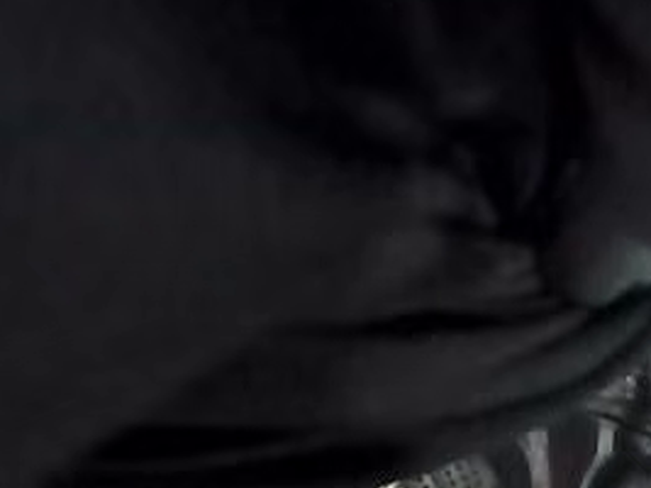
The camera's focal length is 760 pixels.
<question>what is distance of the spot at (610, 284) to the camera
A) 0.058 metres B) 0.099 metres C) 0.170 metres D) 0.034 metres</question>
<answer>B</answer>
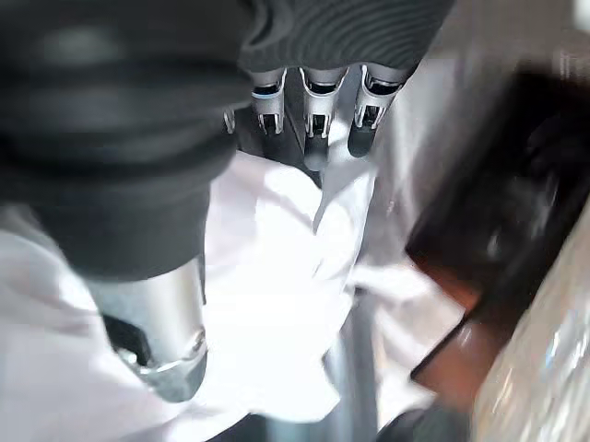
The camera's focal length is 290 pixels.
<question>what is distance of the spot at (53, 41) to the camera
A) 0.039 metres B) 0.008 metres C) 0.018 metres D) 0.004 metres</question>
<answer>A</answer>
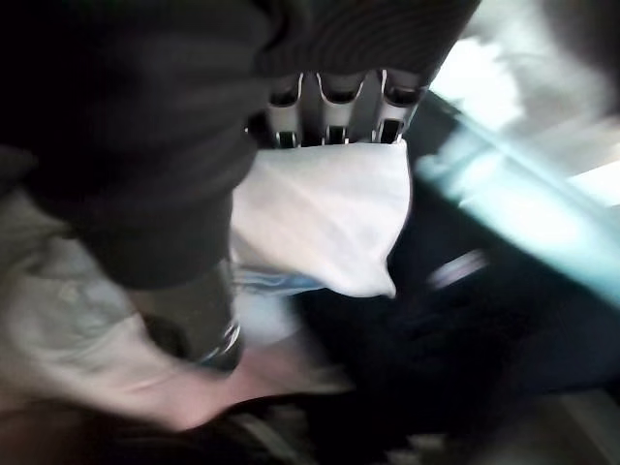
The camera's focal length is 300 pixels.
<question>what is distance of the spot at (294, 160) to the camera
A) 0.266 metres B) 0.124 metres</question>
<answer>B</answer>
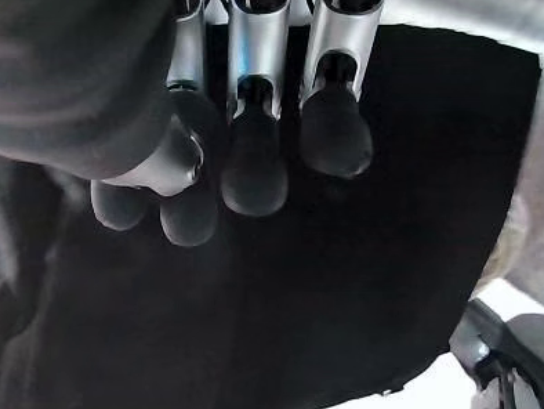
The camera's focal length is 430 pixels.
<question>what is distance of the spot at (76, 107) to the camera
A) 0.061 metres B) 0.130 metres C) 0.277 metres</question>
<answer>A</answer>
